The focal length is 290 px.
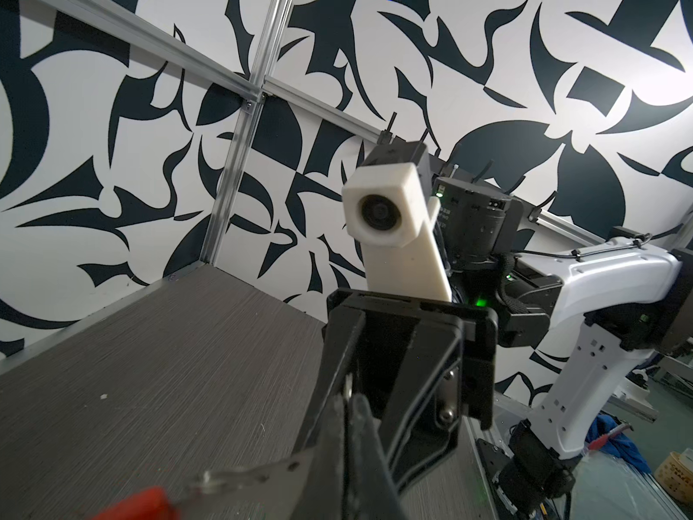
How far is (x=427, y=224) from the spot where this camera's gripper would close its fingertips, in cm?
8.4

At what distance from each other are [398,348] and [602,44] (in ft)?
2.531

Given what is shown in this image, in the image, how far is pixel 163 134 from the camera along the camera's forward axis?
491 millimetres

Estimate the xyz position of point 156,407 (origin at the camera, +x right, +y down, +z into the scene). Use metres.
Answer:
(-0.261, 0.189, 0.400)

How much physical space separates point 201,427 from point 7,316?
0.281 metres

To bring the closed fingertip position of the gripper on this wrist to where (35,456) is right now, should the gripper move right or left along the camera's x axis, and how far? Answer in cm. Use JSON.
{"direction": "left", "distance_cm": 32.5}

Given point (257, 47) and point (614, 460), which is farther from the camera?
point (614, 460)

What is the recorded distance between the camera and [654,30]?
1.811ft

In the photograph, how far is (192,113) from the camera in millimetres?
531

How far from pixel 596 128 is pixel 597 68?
0.108 meters

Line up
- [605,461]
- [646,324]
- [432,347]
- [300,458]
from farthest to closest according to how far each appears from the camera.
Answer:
[605,461]
[646,324]
[432,347]
[300,458]

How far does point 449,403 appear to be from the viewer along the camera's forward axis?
0.143 meters

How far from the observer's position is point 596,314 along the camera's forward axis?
398 mm

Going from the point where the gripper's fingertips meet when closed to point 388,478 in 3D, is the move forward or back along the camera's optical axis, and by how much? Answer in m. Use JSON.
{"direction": "back", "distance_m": 0.032}

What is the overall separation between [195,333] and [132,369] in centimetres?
12.1

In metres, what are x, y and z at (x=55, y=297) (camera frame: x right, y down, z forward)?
(-0.431, 0.052, 0.423)

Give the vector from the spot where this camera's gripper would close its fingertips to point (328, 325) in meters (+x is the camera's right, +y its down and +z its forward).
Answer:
(-0.009, -0.013, 0.066)

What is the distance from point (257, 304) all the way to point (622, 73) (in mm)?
905

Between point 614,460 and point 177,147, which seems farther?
point 614,460

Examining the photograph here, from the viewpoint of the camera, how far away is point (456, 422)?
0.146 m

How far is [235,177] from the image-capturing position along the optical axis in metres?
0.721

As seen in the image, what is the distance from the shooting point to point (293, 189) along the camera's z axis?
732 millimetres

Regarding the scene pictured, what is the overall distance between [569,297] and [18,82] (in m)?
0.593

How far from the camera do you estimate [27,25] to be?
0.887 feet

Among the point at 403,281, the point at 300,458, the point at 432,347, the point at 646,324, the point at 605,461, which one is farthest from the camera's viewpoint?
the point at 605,461

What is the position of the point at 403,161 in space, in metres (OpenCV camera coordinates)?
(0.025, -0.041, 0.128)

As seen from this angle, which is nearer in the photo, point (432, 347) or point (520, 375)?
point (432, 347)
